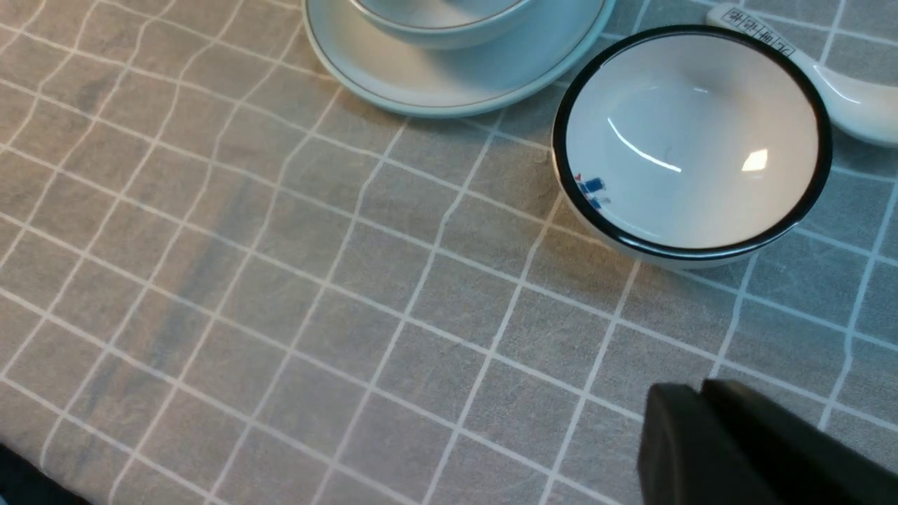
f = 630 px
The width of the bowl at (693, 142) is 11 cm.
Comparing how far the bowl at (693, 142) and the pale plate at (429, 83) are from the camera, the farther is the pale plate.
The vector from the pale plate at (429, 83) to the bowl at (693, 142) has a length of 14 cm.
